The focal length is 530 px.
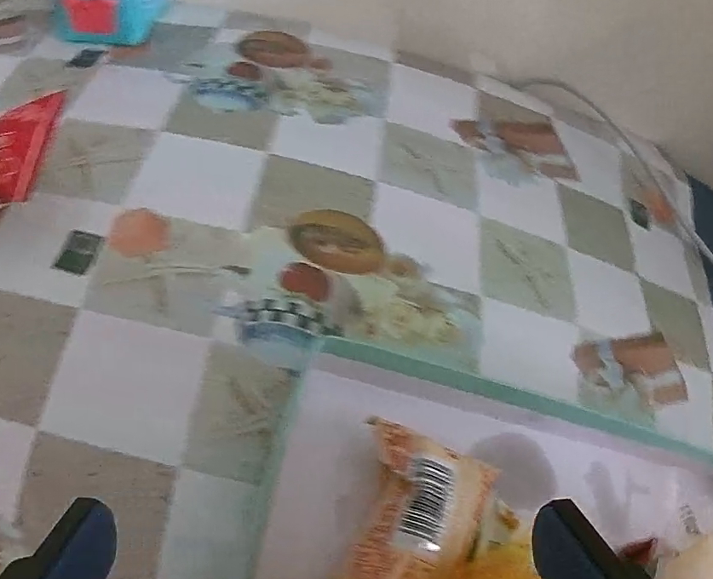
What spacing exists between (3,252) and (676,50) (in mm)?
507

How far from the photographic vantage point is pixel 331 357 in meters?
0.225

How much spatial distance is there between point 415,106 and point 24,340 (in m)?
0.292

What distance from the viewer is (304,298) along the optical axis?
259 mm

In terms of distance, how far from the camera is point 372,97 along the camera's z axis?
354mm

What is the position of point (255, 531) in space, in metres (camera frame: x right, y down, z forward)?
(-0.041, 0.099, 0.197)

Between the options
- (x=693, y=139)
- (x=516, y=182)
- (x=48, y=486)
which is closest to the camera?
(x=48, y=486)

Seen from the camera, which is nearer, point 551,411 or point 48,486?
point 48,486

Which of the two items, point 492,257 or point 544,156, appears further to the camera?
point 544,156

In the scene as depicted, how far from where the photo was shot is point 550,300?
0.304 metres

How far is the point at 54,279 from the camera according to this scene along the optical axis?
0.228 meters

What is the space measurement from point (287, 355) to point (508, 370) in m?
0.118

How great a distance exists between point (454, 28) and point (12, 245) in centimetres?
34.9

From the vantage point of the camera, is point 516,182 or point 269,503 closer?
point 269,503

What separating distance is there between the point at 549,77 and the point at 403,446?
0.351 m

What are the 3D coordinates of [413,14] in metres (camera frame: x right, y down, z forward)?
(0.047, -0.219, 0.373)

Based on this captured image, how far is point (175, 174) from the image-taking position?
27.7 centimetres

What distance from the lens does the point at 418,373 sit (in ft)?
0.754

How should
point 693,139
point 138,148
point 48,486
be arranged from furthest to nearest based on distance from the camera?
point 693,139 → point 138,148 → point 48,486

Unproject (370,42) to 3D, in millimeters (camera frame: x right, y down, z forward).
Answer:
(13, -196, 383)

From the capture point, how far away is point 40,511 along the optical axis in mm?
175

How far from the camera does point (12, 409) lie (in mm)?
192

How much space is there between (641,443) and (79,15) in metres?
0.450
